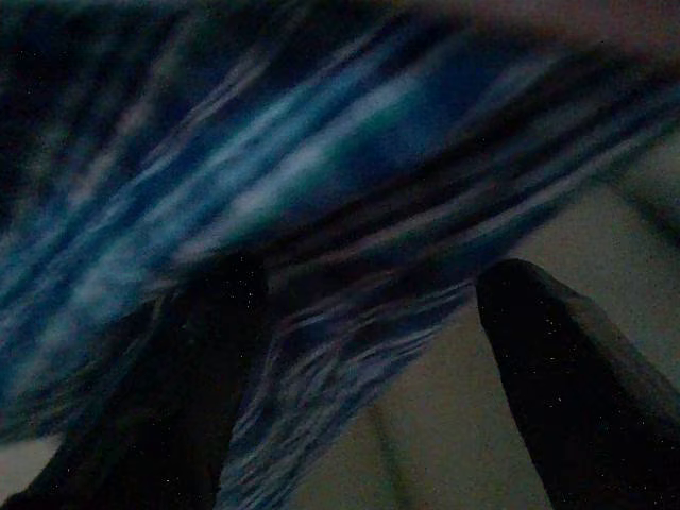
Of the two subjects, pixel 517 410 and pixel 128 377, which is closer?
pixel 128 377

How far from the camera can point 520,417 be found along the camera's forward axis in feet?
0.277

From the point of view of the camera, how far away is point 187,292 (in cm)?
7.5

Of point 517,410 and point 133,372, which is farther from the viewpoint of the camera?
point 517,410

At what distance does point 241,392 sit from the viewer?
0.274 ft

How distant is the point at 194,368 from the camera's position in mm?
62

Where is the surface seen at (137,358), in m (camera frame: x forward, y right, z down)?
(0.060, -0.028, 0.015)

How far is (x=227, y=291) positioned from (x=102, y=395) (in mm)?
27

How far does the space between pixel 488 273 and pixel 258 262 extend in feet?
0.173

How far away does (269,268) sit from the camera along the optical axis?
9.6cm

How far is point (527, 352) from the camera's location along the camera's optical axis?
3.13 inches

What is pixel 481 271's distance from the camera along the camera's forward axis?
10.7 cm

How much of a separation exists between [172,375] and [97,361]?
0.182ft

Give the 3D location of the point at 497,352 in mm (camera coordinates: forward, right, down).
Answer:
(93, 34, 22)

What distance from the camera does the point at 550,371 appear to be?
72 mm

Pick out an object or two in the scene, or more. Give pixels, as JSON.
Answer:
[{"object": "blurred plaid cloth", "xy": [267, 159]}]
